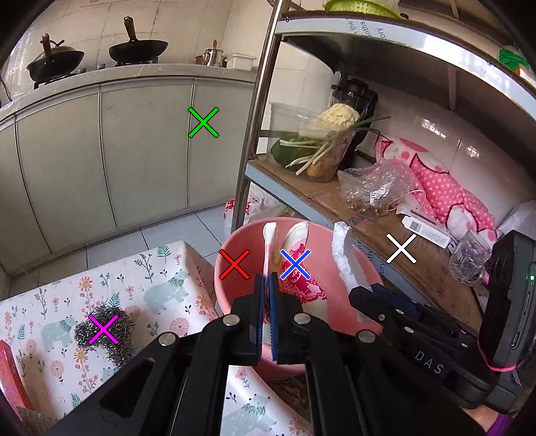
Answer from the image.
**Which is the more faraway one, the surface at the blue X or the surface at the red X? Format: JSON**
{"result": "surface at the red X"}

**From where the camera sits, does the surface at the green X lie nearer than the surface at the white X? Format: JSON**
{"result": false}

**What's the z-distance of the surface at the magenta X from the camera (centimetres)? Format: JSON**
{"result_cm": 12.8}

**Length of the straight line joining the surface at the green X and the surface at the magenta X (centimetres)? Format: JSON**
{"result_cm": 90.6}

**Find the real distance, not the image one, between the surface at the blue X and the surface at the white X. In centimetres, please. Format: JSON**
{"result_cm": 29.6}

